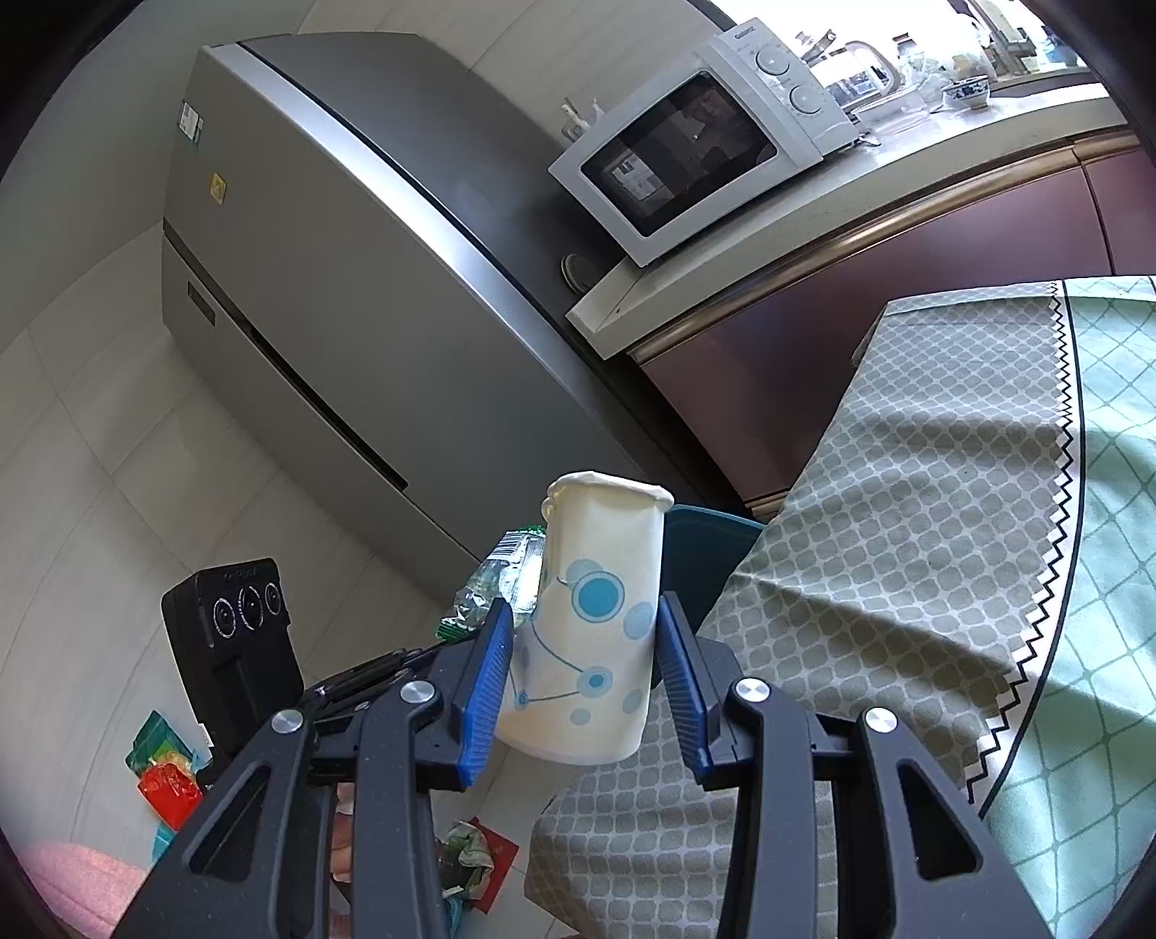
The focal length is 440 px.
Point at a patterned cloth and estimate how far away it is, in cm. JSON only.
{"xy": [917, 575], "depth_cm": 14.7}
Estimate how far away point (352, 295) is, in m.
0.55
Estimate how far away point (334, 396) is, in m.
0.75
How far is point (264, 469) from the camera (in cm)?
106.6
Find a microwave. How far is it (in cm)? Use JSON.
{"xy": [708, 135], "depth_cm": 46.8}
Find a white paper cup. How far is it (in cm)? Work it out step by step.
Position in the image: (576, 699)
Edges: (535, 609), (652, 632)
Apparent size = √((652 - 535)² + (632 - 609)²) = 119 px
Real size ≈ 3.0 cm
Distance = focal length · real size / apparent size = 440 · 3.0 / 119 = 11.1 cm
